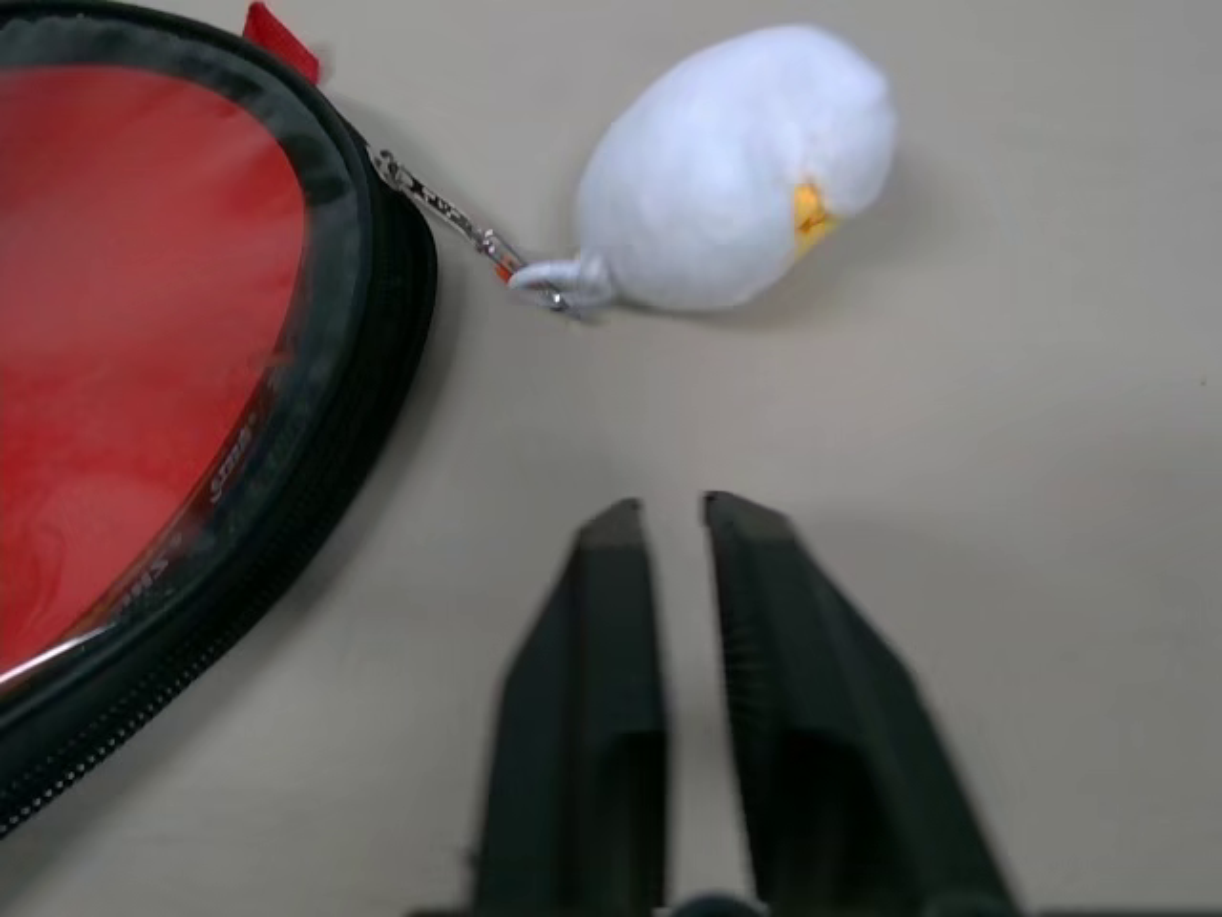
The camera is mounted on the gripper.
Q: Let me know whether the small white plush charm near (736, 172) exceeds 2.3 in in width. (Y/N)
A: N.
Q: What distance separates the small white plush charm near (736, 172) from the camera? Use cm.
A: Along the camera's viewing axis, the small white plush charm near (736, 172) is 13.3 cm out.
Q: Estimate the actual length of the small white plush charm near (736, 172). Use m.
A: At its longest, the small white plush charm near (736, 172) measures roughly 0.073 m.
